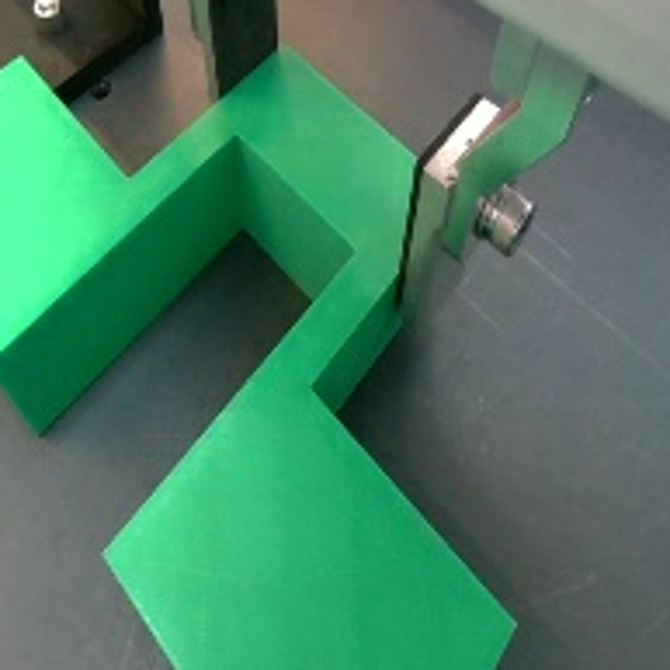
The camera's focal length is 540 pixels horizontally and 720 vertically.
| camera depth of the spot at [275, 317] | 15.2 cm. |
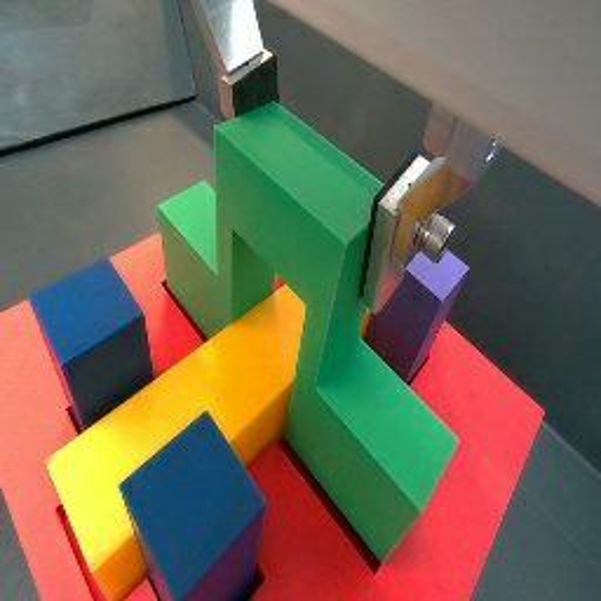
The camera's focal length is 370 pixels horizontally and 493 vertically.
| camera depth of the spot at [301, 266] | 11.8 cm. |
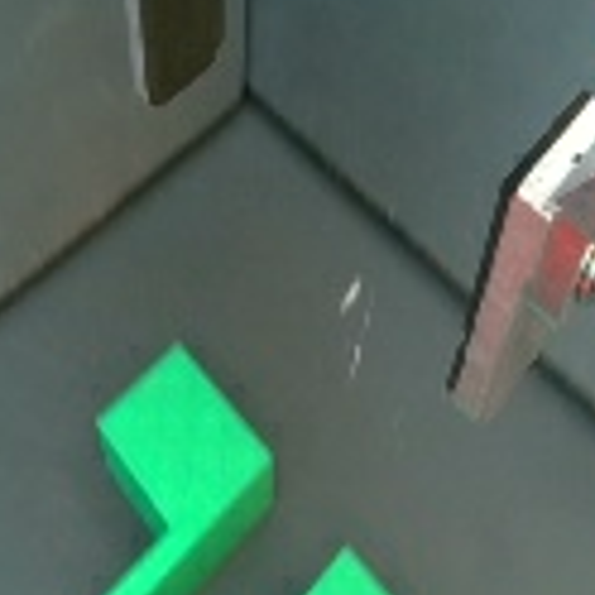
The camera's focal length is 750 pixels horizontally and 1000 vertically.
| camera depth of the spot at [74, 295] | 37.7 cm. |
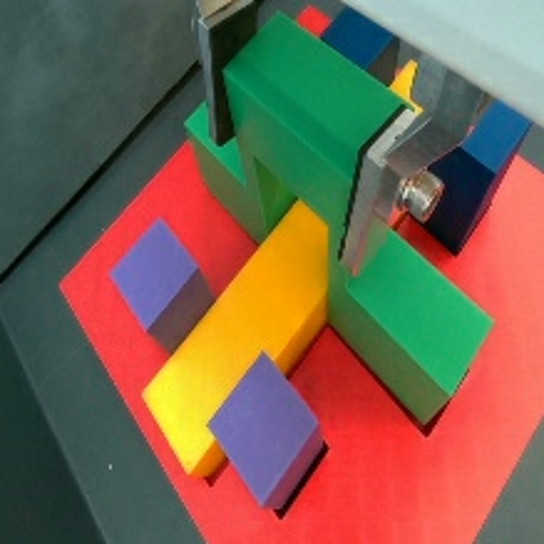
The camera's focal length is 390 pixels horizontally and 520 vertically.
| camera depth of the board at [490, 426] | 18.1 cm. |
